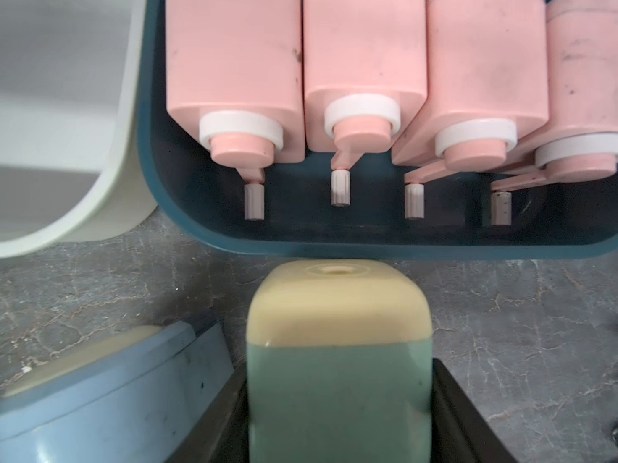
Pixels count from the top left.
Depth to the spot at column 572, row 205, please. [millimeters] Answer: Roughly 148 mm.
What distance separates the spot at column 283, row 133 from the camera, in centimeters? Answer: 13.1 cm.
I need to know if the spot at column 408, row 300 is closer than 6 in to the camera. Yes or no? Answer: yes
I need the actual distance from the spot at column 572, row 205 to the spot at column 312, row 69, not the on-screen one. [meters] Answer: Somewhere around 0.163 m.
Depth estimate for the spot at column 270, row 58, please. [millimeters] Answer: Its depth is about 112 mm.
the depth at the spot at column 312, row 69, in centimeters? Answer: It's roughly 11.3 cm from the lens.
